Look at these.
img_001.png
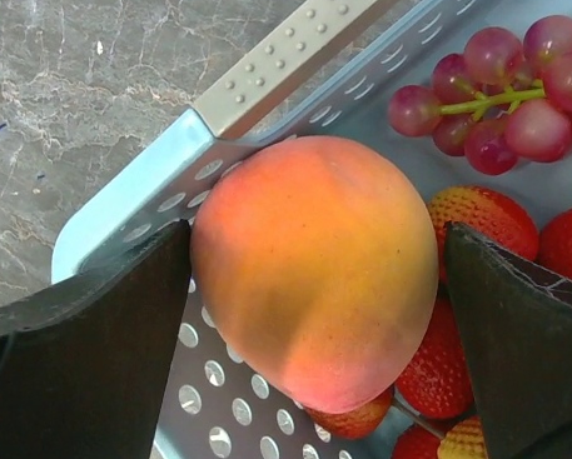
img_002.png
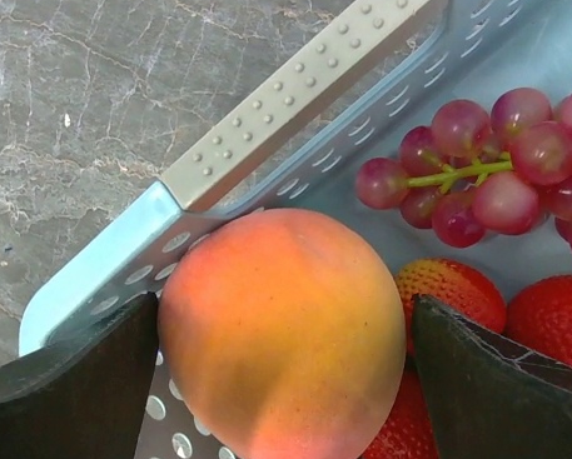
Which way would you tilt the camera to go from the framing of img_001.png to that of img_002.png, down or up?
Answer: Up.
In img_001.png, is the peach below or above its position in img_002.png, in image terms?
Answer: Above.
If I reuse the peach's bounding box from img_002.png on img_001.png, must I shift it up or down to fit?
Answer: Up.
